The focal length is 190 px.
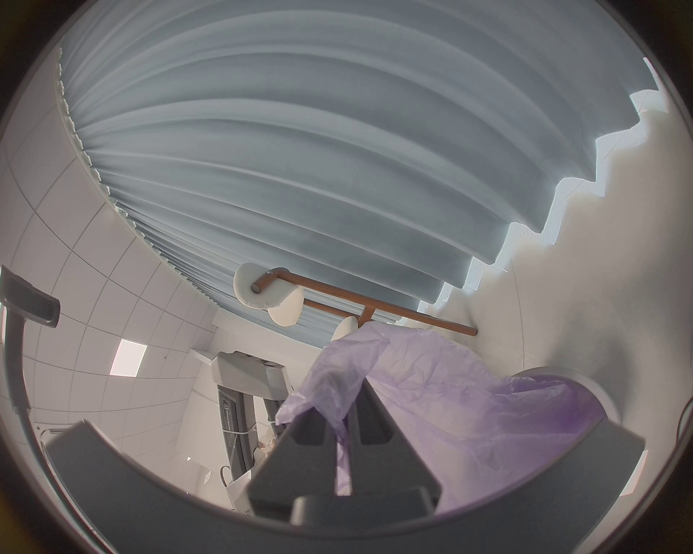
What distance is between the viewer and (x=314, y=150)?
1.490 feet

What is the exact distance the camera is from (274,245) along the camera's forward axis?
82.3 cm

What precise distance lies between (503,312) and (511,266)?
0.496 feet

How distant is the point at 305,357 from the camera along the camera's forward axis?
3.521 m

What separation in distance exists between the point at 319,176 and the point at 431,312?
0.799 metres

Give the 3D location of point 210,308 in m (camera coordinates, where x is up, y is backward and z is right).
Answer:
(-0.673, -3.483, -2.919)

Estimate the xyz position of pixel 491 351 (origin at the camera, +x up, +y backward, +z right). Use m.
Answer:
(-0.227, -0.459, 0.443)

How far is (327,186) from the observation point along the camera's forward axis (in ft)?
1.608

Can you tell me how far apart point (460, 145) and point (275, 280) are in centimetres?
55.9

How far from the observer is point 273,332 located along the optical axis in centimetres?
366.9

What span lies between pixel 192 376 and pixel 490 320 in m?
5.212

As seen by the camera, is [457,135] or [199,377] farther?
[199,377]

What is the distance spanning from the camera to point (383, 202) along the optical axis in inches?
19.46

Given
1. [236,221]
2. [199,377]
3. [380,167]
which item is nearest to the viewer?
[380,167]

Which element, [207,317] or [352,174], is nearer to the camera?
[352,174]

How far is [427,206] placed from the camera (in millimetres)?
484

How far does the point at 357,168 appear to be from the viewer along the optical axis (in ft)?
1.526

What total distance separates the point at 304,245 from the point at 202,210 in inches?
22.96

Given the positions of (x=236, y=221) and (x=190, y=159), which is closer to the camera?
(x=190, y=159)

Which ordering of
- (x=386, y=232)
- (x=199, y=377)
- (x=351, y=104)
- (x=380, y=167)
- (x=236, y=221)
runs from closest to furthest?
(x=351, y=104) → (x=380, y=167) → (x=386, y=232) → (x=236, y=221) → (x=199, y=377)

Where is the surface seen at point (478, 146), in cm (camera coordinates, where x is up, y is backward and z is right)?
(28.7, -30.5, 29.1)

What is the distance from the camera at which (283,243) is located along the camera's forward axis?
0.814 m

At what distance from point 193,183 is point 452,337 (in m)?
1.261
